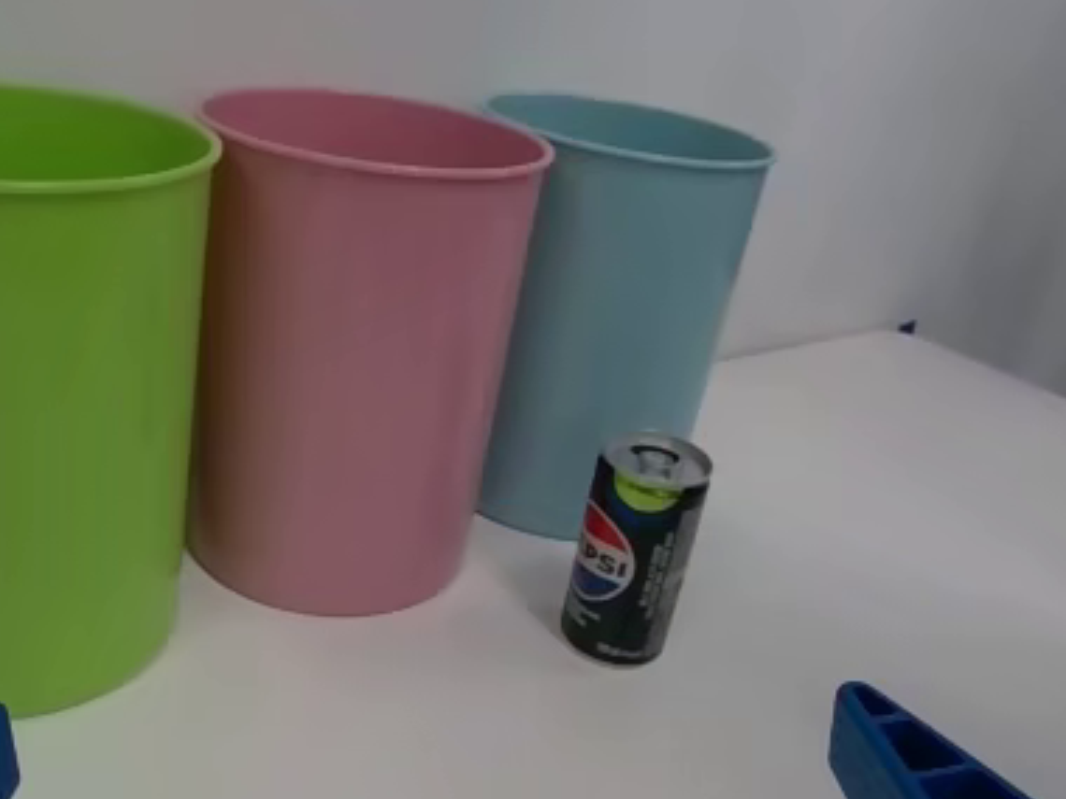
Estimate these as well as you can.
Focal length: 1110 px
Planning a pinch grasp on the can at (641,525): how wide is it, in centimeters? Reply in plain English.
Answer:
The width of the can at (641,525) is 5 centimeters.
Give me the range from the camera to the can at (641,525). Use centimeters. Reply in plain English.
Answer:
The can at (641,525) lies at roughly 49 centimeters from the camera.
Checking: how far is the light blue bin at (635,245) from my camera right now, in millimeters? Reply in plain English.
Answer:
The light blue bin at (635,245) appears at a camera distance of 558 millimeters.
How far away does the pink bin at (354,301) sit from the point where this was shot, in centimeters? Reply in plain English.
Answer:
Seen from the camera, the pink bin at (354,301) lies at a depth of 46 centimeters.
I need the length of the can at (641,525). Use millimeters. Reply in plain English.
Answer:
The estimate for the length of the can at (641,525) is 110 millimeters.
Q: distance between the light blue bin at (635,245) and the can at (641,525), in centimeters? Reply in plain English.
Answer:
Taking depth into account, the light blue bin at (635,245) and the can at (641,525) are 15 centimeters apart.
